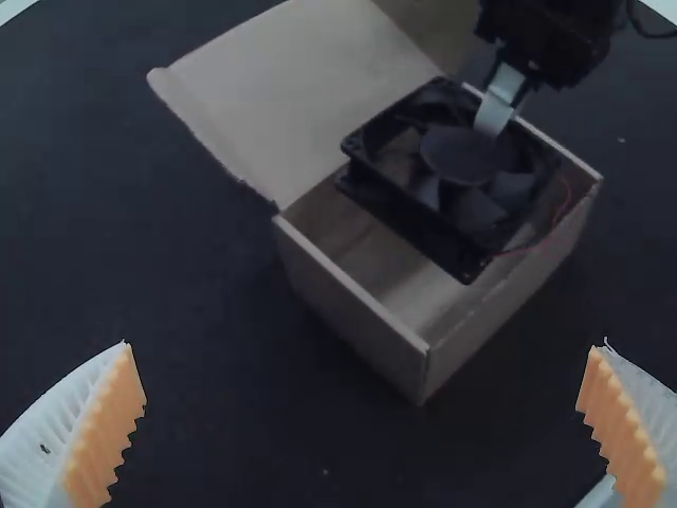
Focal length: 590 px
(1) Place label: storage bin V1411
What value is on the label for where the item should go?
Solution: The value on the label is V1411.
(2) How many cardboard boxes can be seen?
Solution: One box
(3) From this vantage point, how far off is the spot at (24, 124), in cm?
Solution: Estimated at 54.6 centimeters.
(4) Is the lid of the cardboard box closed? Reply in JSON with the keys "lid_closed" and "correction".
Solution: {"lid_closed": false, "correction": "The lid of the box is open."}
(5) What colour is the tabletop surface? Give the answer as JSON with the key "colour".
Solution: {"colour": "black"}
